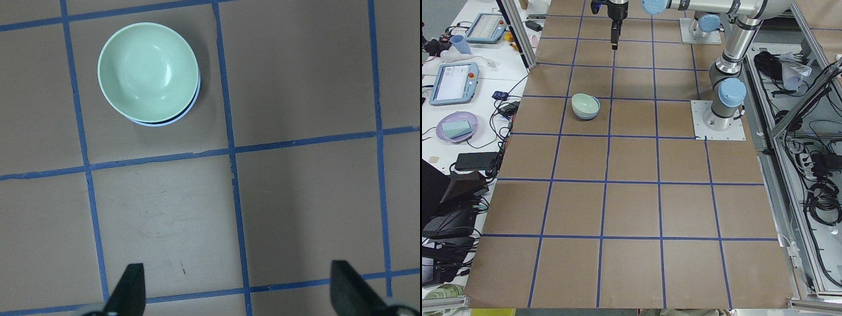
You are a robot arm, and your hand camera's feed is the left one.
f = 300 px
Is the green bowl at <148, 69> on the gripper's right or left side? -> Aligning the TCP with the green bowl at <148, 69> requires a shift to the left.
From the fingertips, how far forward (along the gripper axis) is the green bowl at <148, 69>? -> Projected onto the approach axis, the distance from the fingertips to the green bowl at <148, 69> comes to 13.2 in.
